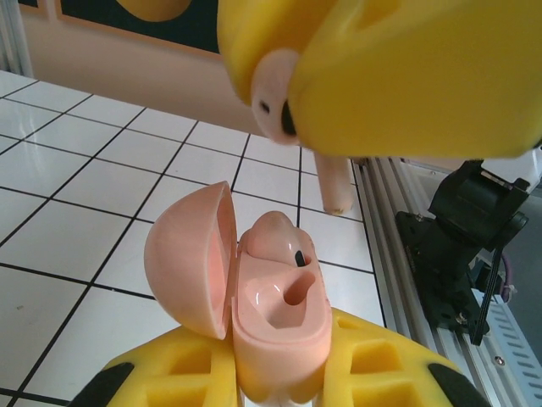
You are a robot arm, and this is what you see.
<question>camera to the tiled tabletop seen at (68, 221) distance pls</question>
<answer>about 370 mm</answer>
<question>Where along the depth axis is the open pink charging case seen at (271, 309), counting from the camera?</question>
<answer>about 71 mm</answer>
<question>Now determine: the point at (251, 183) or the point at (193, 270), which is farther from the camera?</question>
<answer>the point at (251, 183)</answer>
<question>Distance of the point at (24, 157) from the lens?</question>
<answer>about 437 mm</answer>
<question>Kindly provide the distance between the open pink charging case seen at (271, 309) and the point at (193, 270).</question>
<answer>about 20 mm</answer>
